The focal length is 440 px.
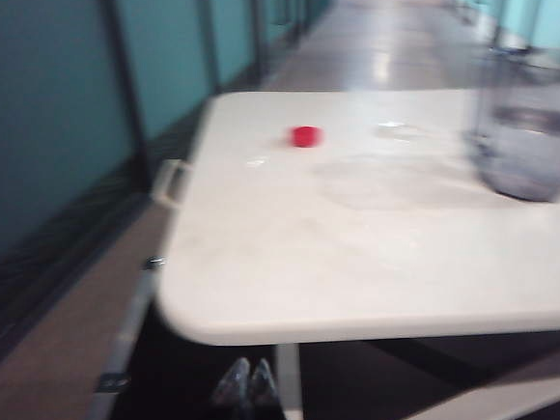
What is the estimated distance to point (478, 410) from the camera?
0.440m

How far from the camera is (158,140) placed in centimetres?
218.0

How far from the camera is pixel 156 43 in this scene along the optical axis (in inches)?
82.28

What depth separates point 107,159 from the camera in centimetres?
176.0

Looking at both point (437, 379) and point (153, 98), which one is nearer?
point (437, 379)

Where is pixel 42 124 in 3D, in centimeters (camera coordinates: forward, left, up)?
(140.6, 74.4, 27.1)

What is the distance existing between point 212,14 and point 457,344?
2.647 metres

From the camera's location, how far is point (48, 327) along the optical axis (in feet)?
4.258

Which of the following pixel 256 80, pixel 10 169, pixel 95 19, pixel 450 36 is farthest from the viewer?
pixel 450 36

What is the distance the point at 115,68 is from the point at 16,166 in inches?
25.17

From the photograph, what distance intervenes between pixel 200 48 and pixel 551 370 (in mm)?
2548

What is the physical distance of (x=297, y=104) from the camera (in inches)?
22.96

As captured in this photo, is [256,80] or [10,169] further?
[256,80]

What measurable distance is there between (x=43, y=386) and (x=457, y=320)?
1175 mm

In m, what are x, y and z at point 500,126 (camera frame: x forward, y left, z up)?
(0.330, -0.169, 0.064)

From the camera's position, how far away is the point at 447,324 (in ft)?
0.784

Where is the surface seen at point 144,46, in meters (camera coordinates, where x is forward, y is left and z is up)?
(1.983, 0.607, 0.732)

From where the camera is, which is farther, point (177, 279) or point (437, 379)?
point (437, 379)

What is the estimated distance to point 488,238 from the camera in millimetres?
299

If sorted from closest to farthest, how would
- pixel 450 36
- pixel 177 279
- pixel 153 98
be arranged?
pixel 177 279 → pixel 153 98 → pixel 450 36

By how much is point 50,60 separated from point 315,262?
145.4cm

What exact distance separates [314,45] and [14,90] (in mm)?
3982

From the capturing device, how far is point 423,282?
0.860ft
